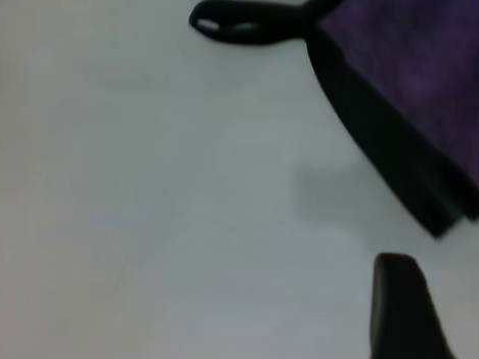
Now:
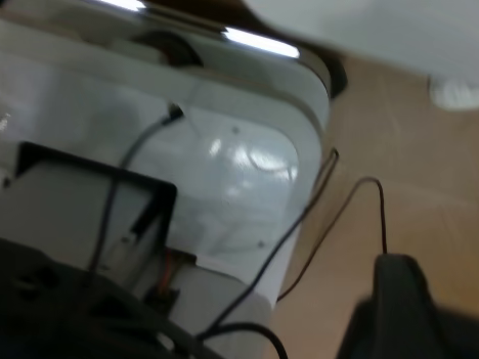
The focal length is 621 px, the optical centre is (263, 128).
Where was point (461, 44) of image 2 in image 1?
out of view
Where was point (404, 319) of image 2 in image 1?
on the gripper
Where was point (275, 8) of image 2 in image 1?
out of view
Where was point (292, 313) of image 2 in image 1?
out of view
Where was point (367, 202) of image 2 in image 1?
out of view
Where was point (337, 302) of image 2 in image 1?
out of view
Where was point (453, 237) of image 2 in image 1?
out of view
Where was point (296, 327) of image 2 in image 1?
out of view
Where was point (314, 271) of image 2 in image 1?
out of view
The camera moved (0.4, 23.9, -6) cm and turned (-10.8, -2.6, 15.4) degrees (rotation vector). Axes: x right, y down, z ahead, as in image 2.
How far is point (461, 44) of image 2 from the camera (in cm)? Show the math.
Same point in image 1: out of view, so can't triangulate
Estimated depth ~ 40.7 cm
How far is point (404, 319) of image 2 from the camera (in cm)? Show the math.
Same point in image 1: it moves with the camera, so can't triangulate
Estimated depth ~ 9.7 cm
